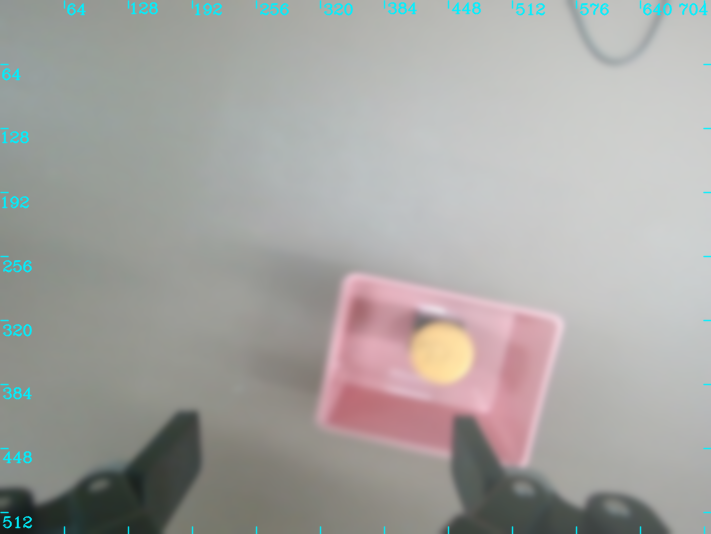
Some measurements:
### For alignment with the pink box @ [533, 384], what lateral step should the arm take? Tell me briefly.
That's 13.5 cm to the right.

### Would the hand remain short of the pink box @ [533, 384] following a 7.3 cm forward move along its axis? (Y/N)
Y

